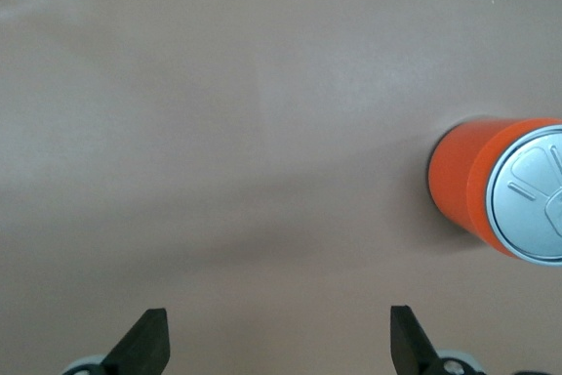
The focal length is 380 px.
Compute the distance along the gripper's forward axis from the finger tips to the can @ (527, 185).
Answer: Looks like 26.4 centimeters.
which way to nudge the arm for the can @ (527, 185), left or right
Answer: Right!
